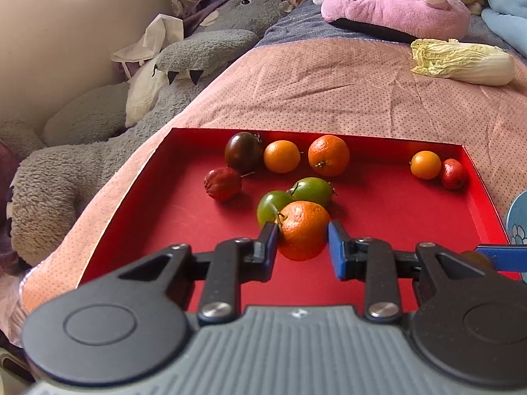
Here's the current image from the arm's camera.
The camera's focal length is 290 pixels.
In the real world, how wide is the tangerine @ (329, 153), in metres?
0.040 m
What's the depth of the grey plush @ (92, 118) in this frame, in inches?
Maybe 29.3 in.
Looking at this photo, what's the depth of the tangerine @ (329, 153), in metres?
Looks like 0.266 m.
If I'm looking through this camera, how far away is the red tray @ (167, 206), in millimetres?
The camera is 251 mm from the red tray @ (167, 206).
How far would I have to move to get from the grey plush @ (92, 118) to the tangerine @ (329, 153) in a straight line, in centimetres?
Straight line: 86.2 cm.
